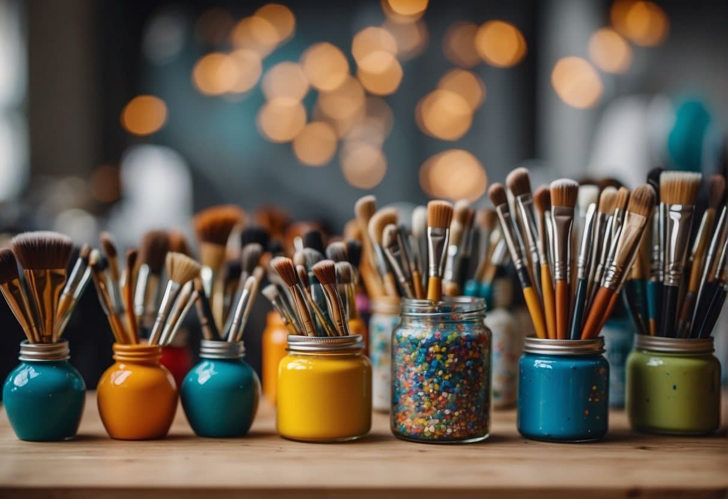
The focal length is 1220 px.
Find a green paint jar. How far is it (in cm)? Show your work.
Location: (673, 385)
Endpoints: (652, 336), (694, 434)
Size in the image = √((694 - 652)² + (434 - 336)²) = 107 px
Physical size ≈ 7.9 cm
Depth = focal length × physical size / size in the image = 1220 × 7.9 / 107 = 90.1 cm
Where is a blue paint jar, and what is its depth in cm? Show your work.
Location: (563, 390)
Endpoints: (563, 441), (564, 339)
Size in the image = √((564 - 563)² + (441 - 339)²) = 102 px
Physical size ≈ 7.2 cm
Depth = focal length × physical size / size in the image = 1220 × 7.2 / 102 = 86.1 cm
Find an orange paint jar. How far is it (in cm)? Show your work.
Location: (137, 394)
Endpoints: (136, 345), (137, 439)
Size in the image = √((137 - 136)² + (439 - 345)²) = 94 px
Physical size ≈ 6.8 cm
Depth = focal length × physical size / size in the image = 1220 × 6.8 / 94 = 88.3 cm
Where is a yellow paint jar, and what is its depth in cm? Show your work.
Location: (324, 389)
Endpoints: (318, 441), (330, 337)
Size in the image = √((330 - 318)² + (441 - 337)²) = 105 px
Physical size ≈ 7.5 cm
Depth = focal length × physical size / size in the image = 1220 × 7.5 / 105 = 87.1 cm
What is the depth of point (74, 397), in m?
0.873
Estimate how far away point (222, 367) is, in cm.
89.0
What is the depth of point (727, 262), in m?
0.925
